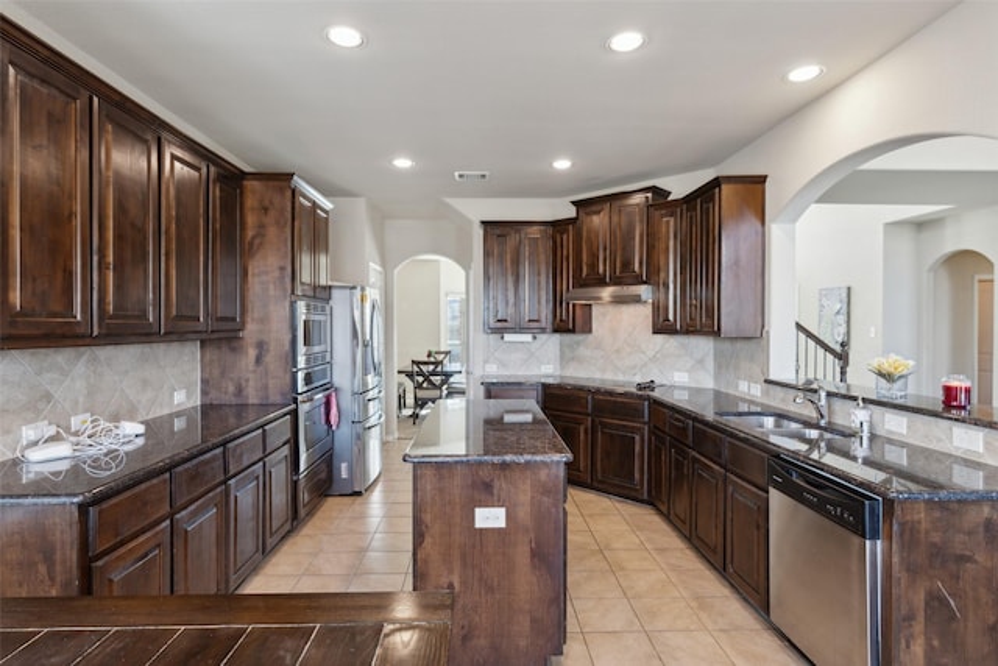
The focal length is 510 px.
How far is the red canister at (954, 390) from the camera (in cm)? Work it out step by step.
Edges: (956, 375), (956, 408)
True span: about 14.4 cm
Span in pixels = 408 - 375 = 33 px
Depth = focal length * true span / span in pixels = 510 * 14.4 / 33 = 222.5 cm
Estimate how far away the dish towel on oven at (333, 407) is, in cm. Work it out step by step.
Edges: (330, 390), (335, 430)
True span: about 31.9 cm
Span in pixels = sqrt((335 - 330)^2 + (430 - 390)^2) = 40 px
Depth = focal length * true span / span in pixels = 510 * 31.9 / 40 = 406.7 cm
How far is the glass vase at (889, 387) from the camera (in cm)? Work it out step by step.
Edges: (875, 388), (907, 388)
True span: about 16.4 cm
Span in pixels = 907 - 875 = 32 px
Depth = focal length * true span / span in pixels = 510 * 16.4 / 32 = 261.4 cm
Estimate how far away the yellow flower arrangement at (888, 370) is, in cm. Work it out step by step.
Edges: (868, 367), (914, 367)
True span: about 23.2 cm
Span in pixels = 914 - 868 = 46 px
Depth = focal length * true span / span in pixels = 510 * 23.2 / 46 = 257.2 cm
